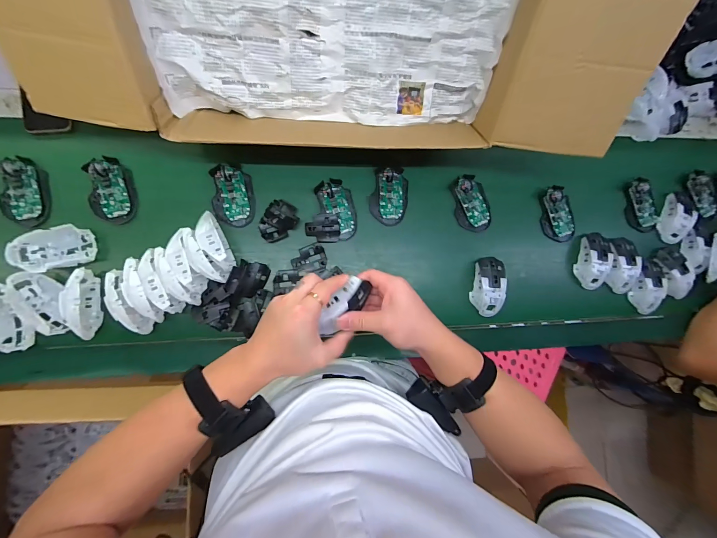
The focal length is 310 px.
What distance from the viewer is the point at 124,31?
0.367 meters

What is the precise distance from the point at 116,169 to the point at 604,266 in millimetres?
942

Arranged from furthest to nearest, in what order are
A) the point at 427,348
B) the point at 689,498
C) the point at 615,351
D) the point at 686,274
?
the point at 689,498 → the point at 615,351 → the point at 686,274 → the point at 427,348

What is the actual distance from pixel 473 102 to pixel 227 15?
1.278 ft

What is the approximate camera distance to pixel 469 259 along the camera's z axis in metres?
0.636

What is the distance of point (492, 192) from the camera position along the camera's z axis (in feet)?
2.106

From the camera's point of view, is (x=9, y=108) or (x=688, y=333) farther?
(x=688, y=333)

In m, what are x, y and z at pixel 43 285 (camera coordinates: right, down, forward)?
(-0.525, 0.028, 0.524)

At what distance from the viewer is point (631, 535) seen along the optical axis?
0.833 ft

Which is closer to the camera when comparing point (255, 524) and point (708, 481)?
point (255, 524)

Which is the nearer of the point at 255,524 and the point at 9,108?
the point at 255,524

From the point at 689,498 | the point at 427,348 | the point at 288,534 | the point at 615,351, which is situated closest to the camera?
the point at 288,534

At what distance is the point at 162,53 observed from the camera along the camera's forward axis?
1.430 ft

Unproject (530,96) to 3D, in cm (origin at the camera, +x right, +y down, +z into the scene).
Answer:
(25.2, -25.2, 46.0)

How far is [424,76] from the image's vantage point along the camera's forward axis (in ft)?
1.662

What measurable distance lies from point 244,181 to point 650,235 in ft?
2.857

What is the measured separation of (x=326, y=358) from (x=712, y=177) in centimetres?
95.2

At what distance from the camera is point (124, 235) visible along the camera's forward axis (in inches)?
22.70

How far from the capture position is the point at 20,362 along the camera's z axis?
528mm

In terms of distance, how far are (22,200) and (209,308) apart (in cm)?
35.8

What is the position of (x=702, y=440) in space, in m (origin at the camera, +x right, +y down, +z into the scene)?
(1.197, 0.597, 1.095)

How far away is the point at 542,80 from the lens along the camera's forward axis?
0.447 metres

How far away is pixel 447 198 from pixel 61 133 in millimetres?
705
